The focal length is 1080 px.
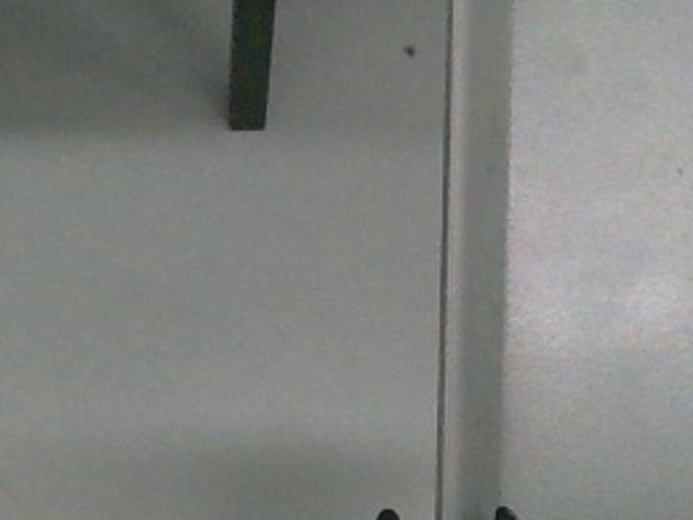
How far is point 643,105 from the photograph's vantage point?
0.115 metres

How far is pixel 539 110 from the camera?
0.117 m

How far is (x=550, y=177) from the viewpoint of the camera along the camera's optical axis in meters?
0.115

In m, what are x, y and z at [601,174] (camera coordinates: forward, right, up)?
(0.113, 0.026, 0.009)

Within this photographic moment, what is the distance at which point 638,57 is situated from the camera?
11.7cm

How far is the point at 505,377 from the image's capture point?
112 millimetres

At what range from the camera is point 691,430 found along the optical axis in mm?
107

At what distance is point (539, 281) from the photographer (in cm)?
11.3

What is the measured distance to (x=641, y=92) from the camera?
11.6cm

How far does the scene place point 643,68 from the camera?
11.6cm
